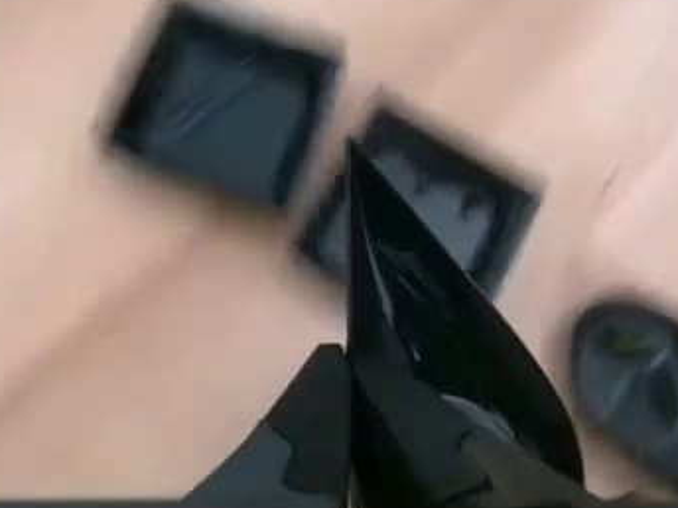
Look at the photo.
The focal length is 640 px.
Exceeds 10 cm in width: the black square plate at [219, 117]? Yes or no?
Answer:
no
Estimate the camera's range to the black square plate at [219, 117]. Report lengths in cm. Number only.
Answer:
20.1
